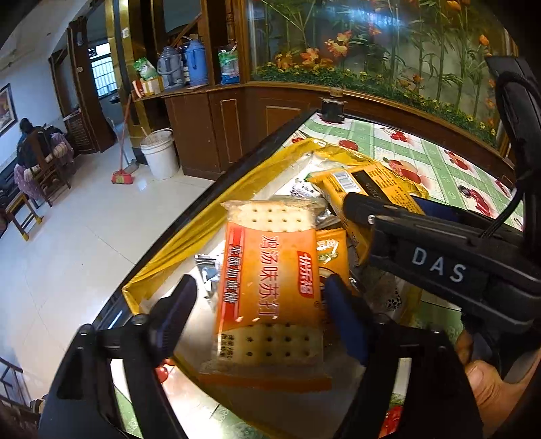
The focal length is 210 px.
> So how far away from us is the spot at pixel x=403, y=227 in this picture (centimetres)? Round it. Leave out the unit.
7
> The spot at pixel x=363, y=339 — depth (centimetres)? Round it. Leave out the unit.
6
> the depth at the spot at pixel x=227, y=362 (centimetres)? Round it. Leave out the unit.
8
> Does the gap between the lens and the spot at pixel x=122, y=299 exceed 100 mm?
yes
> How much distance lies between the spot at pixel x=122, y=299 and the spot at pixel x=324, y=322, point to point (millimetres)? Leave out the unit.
180
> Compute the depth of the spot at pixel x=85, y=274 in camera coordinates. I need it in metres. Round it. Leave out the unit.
1.01
